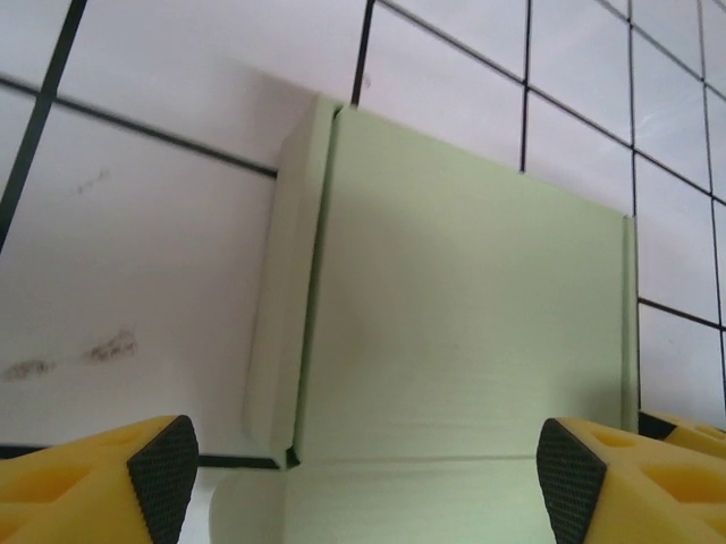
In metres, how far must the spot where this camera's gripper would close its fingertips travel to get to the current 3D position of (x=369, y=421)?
0.036

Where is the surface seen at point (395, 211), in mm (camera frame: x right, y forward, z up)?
(11, 140, 20)

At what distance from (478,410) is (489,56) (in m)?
0.185

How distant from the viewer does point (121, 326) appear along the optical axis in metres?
0.134

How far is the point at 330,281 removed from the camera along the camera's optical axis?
12.7cm

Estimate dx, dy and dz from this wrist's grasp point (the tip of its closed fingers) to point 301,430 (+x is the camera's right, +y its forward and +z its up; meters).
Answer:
(-0.017, 0.027, -0.008)

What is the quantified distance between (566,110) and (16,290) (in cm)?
27.5

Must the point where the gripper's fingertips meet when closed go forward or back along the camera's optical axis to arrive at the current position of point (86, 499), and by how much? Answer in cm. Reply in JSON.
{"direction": "back", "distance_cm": 3.2}

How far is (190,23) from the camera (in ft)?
0.521

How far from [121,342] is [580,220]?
0.174 m

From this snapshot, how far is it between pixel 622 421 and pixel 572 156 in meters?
0.149

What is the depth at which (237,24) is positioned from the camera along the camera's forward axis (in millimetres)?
168

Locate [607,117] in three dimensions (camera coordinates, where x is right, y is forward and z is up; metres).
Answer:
(0.156, 0.281, 0.100)

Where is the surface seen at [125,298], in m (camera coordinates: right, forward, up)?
(-0.072, 0.136, -0.007)

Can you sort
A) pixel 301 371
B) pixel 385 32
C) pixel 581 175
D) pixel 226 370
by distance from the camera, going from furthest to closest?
pixel 581 175 → pixel 385 32 → pixel 226 370 → pixel 301 371

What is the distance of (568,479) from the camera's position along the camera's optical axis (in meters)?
0.082

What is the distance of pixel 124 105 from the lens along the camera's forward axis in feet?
0.472

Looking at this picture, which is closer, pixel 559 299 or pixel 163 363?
pixel 163 363

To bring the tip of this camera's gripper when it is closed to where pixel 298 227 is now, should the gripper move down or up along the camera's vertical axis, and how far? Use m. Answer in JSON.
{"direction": "up", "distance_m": 0.048}

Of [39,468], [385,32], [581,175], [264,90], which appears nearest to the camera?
[39,468]

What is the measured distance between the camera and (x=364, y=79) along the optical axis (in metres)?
0.193

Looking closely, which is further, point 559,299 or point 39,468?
point 559,299

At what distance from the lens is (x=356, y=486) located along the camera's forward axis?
129mm

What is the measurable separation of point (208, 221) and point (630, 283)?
17.4 cm

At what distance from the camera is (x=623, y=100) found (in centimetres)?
29.4

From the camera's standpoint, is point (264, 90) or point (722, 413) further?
point (722, 413)

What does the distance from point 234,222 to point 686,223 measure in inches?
12.29
